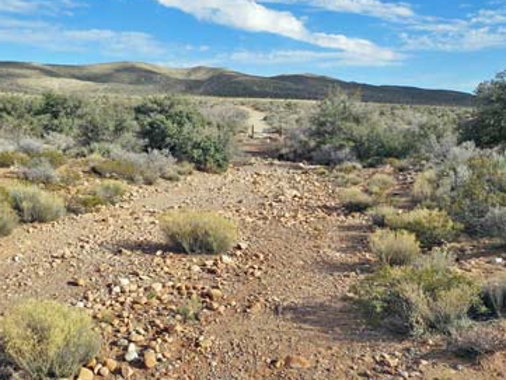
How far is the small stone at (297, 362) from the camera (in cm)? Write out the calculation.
Endpoints: (283, 362), (310, 362)
True span: about 24.4 cm
Apparent span = 310 - 283 = 27 px
Focal length: about 480 px
Depth = focal length * true span / apparent span = 480 * 24.4 / 27 = 433.8 cm
